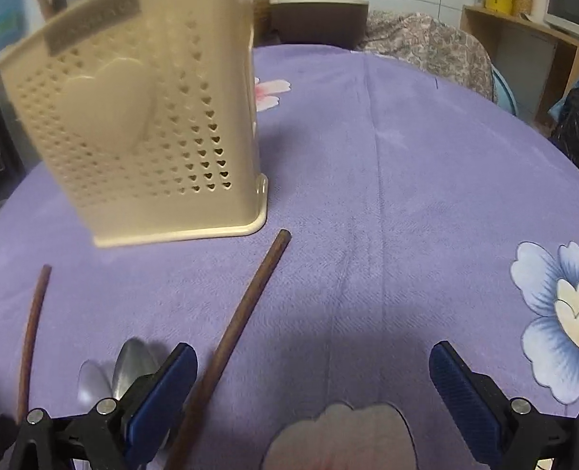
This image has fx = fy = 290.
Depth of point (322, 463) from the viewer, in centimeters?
about 9.1 centimeters
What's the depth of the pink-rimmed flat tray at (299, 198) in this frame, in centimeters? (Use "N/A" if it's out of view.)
N/A
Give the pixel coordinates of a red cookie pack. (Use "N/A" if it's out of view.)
N/A
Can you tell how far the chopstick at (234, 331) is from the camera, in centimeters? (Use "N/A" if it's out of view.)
about 13.2 centimeters
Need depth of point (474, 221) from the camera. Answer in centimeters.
about 17.4 centimeters
